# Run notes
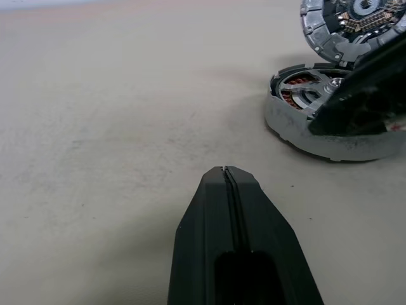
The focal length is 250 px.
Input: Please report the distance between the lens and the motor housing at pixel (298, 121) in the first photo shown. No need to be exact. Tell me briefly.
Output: Approximately 149 millimeters.
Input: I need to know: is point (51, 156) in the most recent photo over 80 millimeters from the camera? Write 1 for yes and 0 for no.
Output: 1
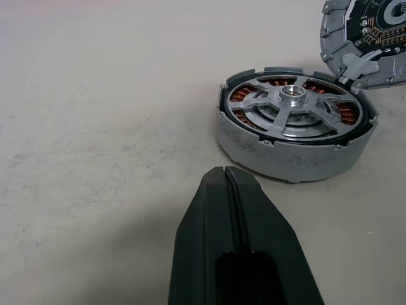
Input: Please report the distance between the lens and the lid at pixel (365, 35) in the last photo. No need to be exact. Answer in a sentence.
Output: I'd estimate 147 millimeters.
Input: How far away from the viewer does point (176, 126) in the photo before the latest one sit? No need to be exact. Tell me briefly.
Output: About 183 millimeters.
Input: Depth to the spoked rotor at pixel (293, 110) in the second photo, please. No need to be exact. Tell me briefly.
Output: Depth: 143 millimeters.
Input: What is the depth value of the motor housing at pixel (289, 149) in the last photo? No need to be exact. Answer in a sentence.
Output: Its depth is about 123 millimeters.
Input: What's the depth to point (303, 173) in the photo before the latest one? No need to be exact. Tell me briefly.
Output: 143 millimeters.
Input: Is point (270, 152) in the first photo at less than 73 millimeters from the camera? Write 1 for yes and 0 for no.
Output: 0
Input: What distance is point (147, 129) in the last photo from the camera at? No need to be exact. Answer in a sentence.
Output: I'd say 174 millimeters.
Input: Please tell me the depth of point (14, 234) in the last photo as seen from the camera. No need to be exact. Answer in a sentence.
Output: The depth is 115 millimeters.
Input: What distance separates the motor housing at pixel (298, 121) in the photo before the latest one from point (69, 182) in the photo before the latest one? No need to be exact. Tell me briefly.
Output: ~139 millimeters
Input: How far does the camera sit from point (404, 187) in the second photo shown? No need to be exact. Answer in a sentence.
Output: Point (404, 187) in the second photo shown sits about 132 millimeters away.
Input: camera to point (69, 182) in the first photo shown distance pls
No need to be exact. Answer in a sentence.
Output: The depth is 144 millimeters.
